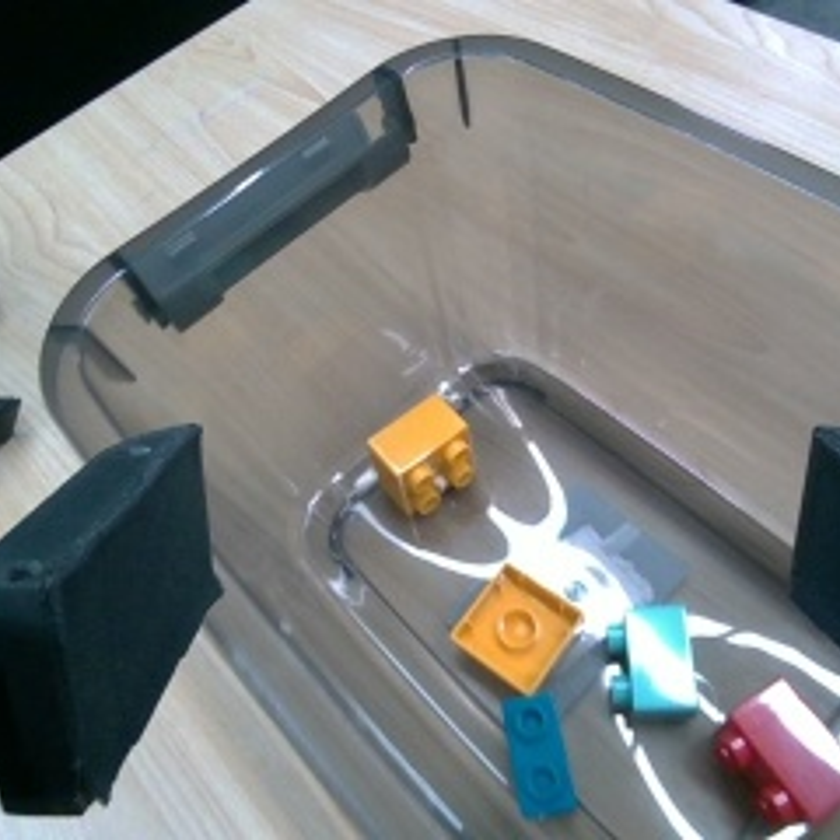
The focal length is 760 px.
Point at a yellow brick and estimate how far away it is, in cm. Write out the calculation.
Pixel: (428, 456)
Endpoints: (399, 415), (447, 488)
Span in pixels = sqrt((447 - 399)**2 + (488 - 415)**2) = 87 px
Actual span ~ 3.1 cm
Depth = focal length * actual span / span in pixels = 760 * 3.1 / 87 = 27.1 cm
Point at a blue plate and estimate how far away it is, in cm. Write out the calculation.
Pixel: (540, 754)
Endpoints: (511, 763), (566, 750)
Span in pixels = sqrt((566 - 511)**2 + (763 - 750)**2) = 57 px
Actual span ~ 1.6 cm
Depth = focal length * actual span / span in pixels = 760 * 1.6 / 57 = 21.3 cm
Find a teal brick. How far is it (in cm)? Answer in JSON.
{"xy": [656, 663], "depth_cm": 22.8}
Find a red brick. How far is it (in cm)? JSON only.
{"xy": [789, 747], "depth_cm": 19.9}
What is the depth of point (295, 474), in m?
0.288
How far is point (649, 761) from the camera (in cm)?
23.0
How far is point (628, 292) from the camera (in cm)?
24.5
